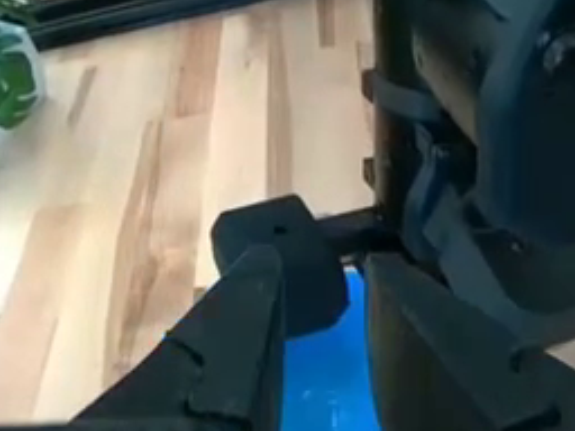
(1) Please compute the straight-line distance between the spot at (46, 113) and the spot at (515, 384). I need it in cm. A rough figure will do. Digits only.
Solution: 60
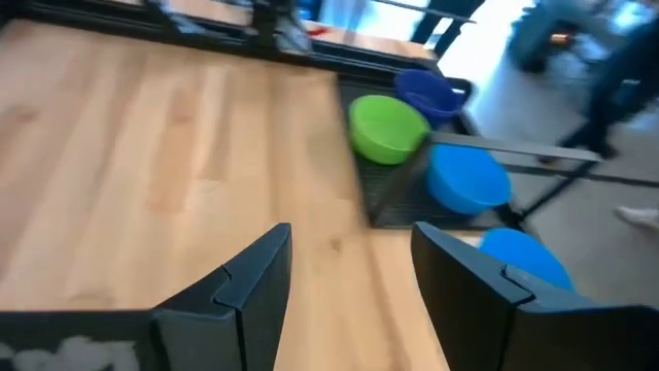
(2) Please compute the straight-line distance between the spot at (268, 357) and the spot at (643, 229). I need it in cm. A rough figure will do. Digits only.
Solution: 278
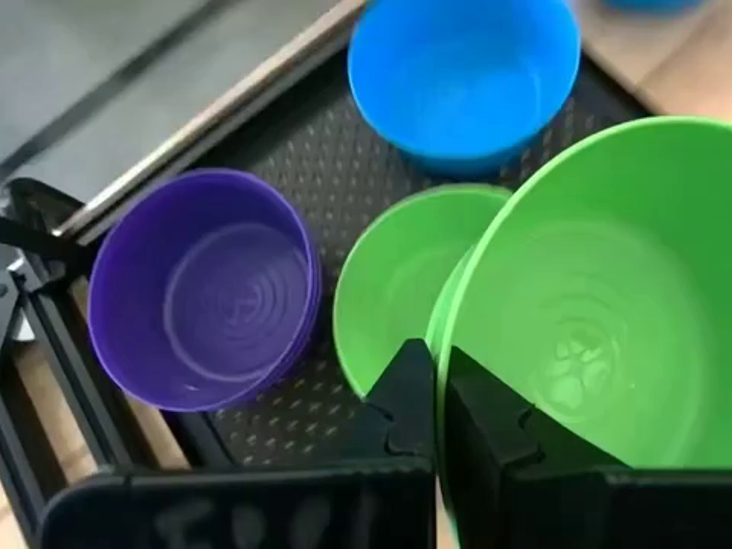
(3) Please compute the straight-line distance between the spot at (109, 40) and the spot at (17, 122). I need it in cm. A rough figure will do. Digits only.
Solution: 38
